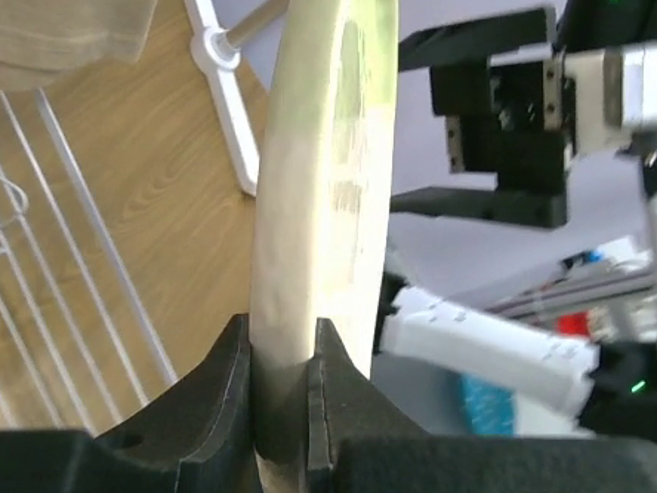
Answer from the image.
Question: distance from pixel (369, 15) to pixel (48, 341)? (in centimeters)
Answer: 37.1cm.

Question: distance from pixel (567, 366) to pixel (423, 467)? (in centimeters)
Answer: 54.6cm.

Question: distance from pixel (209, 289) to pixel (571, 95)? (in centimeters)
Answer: 39.5cm.

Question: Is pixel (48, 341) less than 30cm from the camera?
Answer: No.

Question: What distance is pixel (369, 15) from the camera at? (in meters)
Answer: 0.205m.

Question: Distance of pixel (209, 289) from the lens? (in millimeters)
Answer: 604mm.

